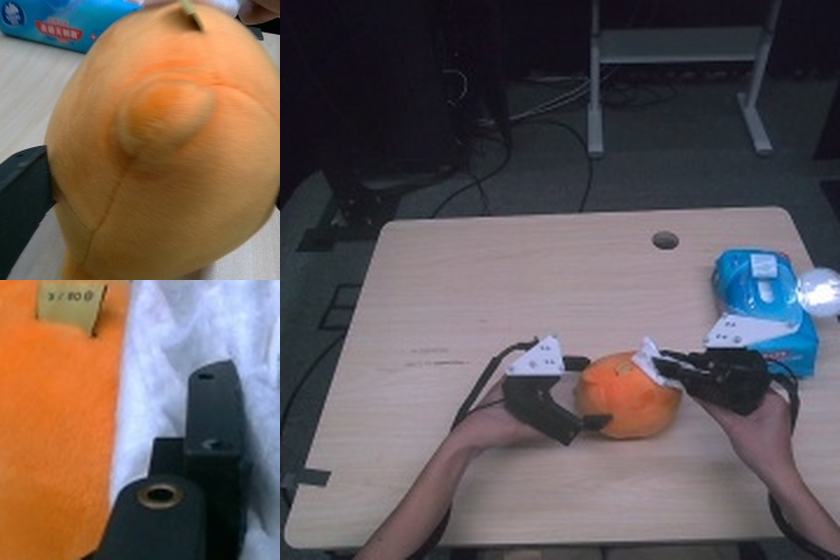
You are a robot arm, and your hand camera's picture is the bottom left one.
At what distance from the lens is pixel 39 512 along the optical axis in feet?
0.332

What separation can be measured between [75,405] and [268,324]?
0.047 metres

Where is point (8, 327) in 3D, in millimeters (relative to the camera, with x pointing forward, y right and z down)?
(119, -27, -20)

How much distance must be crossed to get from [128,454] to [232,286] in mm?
56

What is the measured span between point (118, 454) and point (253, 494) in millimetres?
26

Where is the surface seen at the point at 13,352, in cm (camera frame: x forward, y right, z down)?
(11.3, -2.5, -1.4)

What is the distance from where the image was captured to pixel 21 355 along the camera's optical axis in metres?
0.112

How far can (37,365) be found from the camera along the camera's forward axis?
11.0cm

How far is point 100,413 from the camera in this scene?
10.6 cm

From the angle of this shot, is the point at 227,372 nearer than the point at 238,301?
Yes

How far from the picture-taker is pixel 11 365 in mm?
110

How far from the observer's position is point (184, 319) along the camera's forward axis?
12.3 cm

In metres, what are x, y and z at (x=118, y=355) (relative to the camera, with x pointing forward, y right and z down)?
(0.117, -0.004, -0.014)

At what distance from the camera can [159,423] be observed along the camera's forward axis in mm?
99

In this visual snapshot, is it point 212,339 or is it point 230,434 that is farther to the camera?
point 212,339

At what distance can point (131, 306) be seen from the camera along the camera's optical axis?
129 millimetres

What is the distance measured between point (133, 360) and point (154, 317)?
0.016 meters

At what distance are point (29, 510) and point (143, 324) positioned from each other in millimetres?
46

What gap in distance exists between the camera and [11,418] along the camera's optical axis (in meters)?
0.104

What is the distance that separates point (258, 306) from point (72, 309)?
1.64 inches
